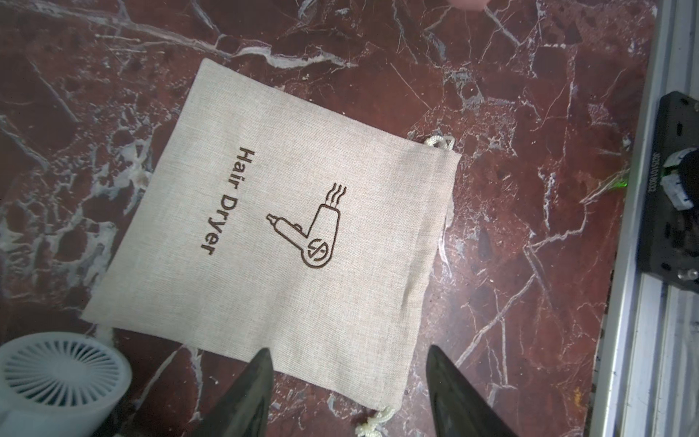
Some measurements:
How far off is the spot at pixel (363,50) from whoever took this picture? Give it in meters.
0.249
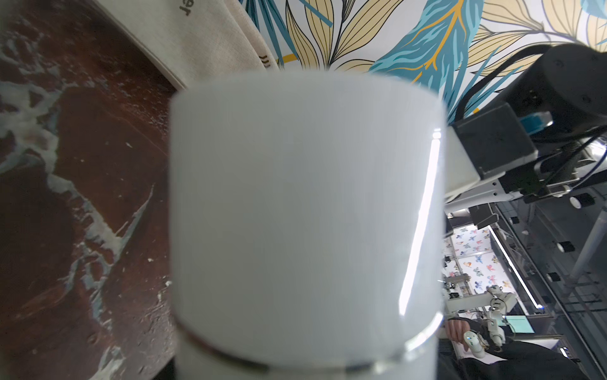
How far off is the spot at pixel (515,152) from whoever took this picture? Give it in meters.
0.101
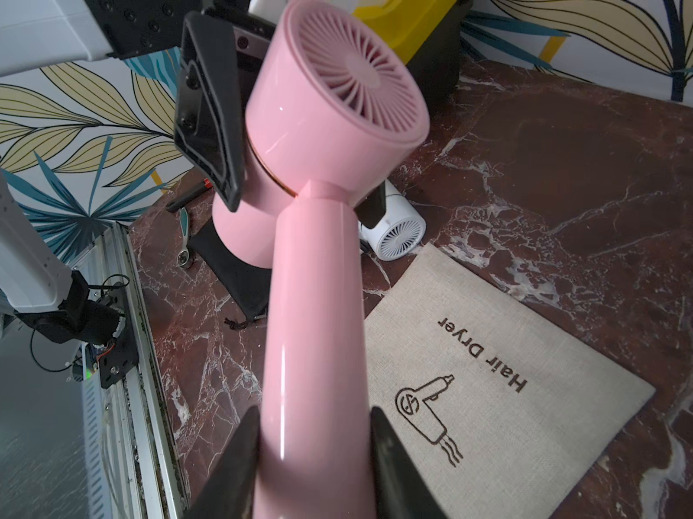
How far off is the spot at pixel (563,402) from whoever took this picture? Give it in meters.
0.277
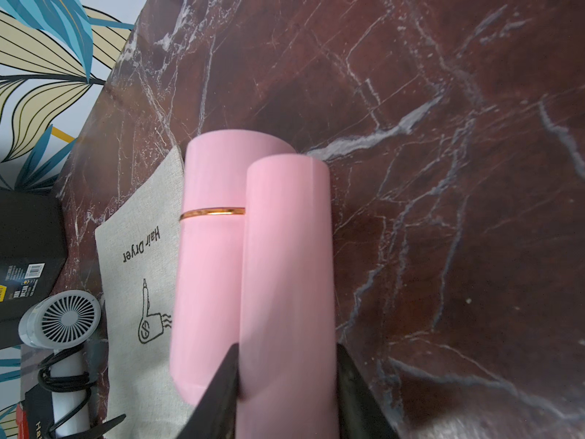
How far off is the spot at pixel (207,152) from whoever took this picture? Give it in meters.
0.109
